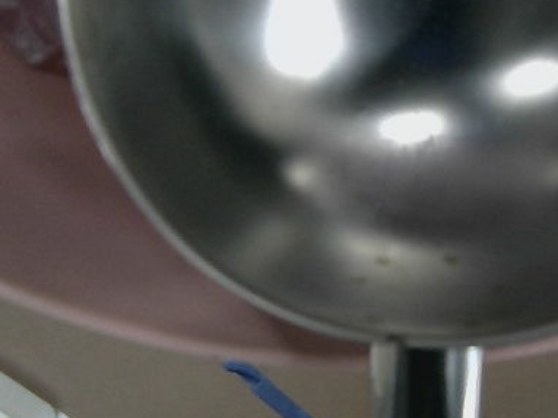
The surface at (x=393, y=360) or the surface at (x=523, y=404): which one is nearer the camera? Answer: the surface at (x=393, y=360)
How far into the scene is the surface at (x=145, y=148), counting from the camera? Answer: 0.103 m
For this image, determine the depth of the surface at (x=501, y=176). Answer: 0.103 m
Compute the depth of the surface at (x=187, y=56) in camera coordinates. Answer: 0.106 m
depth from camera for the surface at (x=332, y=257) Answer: 0.104 m
